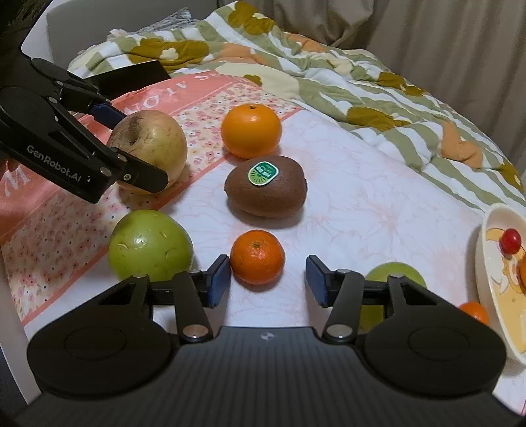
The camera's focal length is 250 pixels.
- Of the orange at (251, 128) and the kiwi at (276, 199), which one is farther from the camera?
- The orange lies farther out.
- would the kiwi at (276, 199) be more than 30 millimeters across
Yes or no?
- Yes
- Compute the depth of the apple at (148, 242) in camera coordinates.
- Depth: 12.5 centimeters.
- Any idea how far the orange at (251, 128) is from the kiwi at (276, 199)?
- Straight line: 7.6 centimeters.
